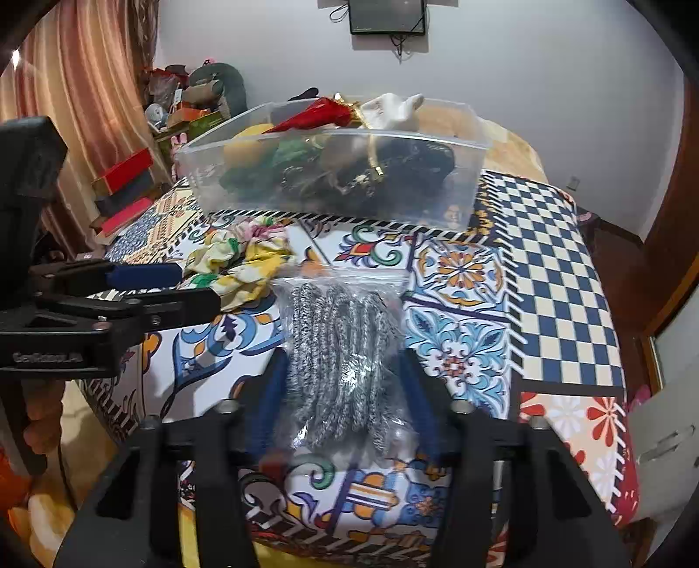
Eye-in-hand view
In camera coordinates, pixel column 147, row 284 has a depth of 0.156 meters.
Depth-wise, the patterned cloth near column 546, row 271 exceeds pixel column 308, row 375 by 0.037 meters.
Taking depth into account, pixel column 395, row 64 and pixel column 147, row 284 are 1.587 meters apart.
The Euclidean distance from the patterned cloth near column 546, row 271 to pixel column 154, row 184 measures 1.355 meters.
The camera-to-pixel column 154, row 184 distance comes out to 0.946 meters.
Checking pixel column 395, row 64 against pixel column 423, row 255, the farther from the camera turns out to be pixel column 395, row 64.
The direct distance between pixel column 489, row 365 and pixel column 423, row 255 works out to 0.084 meters.
